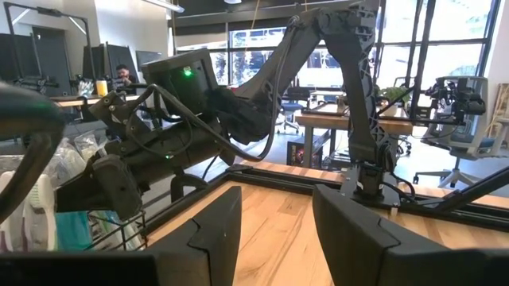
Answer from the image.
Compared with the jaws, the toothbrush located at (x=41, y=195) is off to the left.
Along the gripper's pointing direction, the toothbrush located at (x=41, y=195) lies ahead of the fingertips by 12 cm.
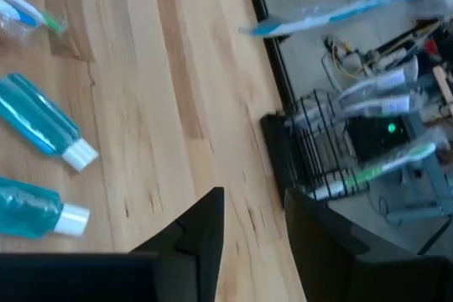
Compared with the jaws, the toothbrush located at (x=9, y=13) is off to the left.
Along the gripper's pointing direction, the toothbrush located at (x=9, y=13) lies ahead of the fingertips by 17 cm.
